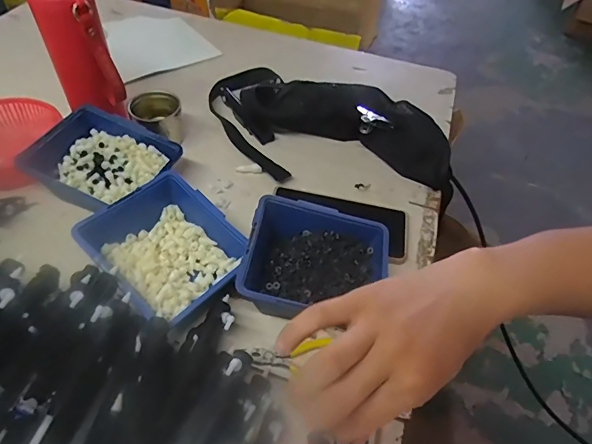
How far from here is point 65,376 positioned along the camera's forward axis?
0.31m

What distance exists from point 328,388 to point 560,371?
48.02 inches

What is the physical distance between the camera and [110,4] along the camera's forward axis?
766mm

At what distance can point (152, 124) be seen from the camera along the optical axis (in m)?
0.52

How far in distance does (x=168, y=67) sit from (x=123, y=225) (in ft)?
1.11

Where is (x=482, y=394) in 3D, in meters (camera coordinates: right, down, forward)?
(0.486, 0.447, 1.089)

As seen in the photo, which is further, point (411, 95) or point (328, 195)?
point (411, 95)

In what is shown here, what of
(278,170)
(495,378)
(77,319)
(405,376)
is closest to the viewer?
(405,376)

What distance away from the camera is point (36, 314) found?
338 mm

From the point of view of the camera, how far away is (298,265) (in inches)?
16.73

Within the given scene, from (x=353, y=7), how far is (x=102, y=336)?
0.82 m

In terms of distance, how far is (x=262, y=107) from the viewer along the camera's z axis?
56.8 cm

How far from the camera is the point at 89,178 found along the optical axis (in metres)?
0.47

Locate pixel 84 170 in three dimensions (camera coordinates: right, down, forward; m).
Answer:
(-0.241, -0.059, 0.476)

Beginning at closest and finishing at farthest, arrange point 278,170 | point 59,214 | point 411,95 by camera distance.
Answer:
point 59,214, point 278,170, point 411,95

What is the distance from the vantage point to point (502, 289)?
27.7 cm

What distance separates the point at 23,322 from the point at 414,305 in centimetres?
30.1

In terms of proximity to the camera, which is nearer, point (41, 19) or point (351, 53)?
point (41, 19)

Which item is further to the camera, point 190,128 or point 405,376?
point 190,128

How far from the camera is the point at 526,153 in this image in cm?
160.6

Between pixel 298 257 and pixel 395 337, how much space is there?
21.4cm

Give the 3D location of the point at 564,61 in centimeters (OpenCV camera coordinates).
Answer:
(132.4, -78.8, 206.2)

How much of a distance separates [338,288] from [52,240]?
0.30 metres
